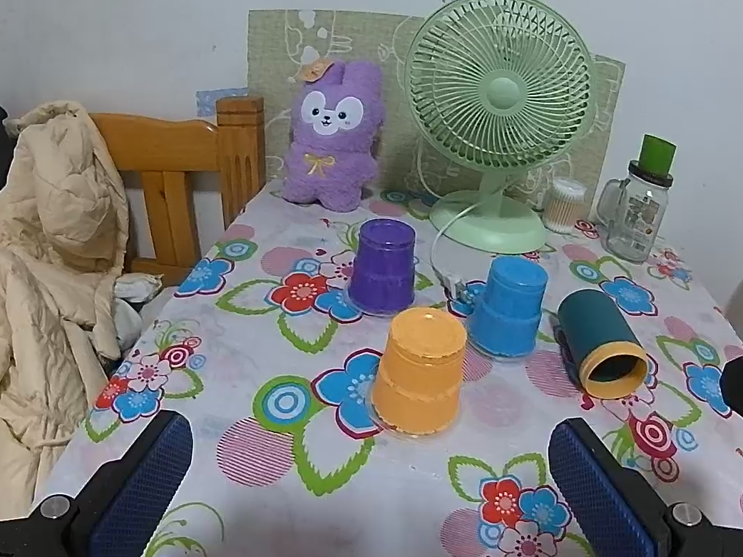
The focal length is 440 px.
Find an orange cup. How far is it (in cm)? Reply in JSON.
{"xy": [421, 370], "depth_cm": 28.0}
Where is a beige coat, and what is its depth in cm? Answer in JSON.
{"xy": [35, 292], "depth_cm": 41.5}
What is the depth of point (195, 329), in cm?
39.3
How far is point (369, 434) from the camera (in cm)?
31.4
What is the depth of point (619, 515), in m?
0.070
